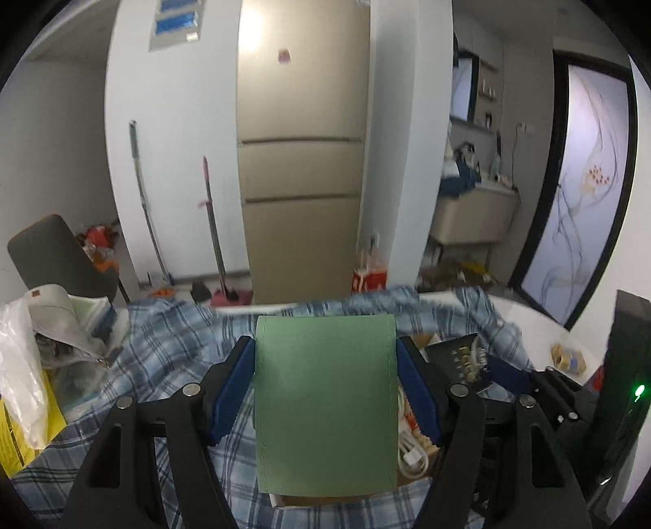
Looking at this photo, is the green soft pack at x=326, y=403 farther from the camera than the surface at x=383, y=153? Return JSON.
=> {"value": false}
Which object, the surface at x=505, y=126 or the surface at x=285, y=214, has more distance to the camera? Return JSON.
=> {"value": "surface at x=505, y=126"}
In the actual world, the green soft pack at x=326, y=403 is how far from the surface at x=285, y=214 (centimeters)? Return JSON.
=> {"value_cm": 99.1}
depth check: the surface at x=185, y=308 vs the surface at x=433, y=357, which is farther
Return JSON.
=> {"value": "surface at x=185, y=308"}
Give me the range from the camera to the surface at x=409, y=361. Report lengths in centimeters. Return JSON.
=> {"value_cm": 9.7}
